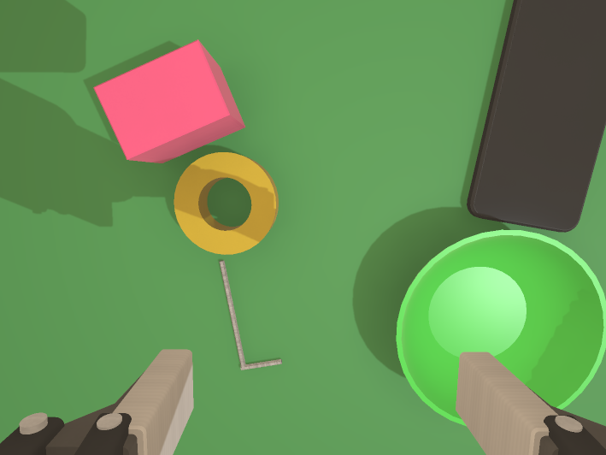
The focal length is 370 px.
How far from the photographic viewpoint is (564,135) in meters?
0.22

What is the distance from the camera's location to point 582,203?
0.23 m

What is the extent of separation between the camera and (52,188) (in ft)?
0.78

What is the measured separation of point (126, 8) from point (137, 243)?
5.74 inches

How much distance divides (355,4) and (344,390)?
0.25 metres

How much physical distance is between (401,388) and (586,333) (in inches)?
4.60

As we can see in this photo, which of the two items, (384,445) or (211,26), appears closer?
(211,26)

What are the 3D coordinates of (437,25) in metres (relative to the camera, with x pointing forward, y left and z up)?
(0.222, -0.081, 0.122)

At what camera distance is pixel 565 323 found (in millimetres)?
227

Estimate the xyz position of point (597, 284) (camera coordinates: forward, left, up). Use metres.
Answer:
(0.206, -0.164, -0.032)

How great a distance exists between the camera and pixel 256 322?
248 mm

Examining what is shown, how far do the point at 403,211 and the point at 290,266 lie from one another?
8.2 cm

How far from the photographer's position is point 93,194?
0.783 feet

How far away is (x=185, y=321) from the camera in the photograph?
24.9 centimetres

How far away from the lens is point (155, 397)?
0.277 feet

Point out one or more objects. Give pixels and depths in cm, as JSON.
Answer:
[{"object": "block", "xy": [170, 105], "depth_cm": 18.4}, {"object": "phone", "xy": [544, 114], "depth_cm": 21.9}, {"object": "hex key", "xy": [236, 327], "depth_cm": 24.6}, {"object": "bowl", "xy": [503, 316], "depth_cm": 24.1}]

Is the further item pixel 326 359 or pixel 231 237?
pixel 326 359

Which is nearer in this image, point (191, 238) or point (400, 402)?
point (191, 238)
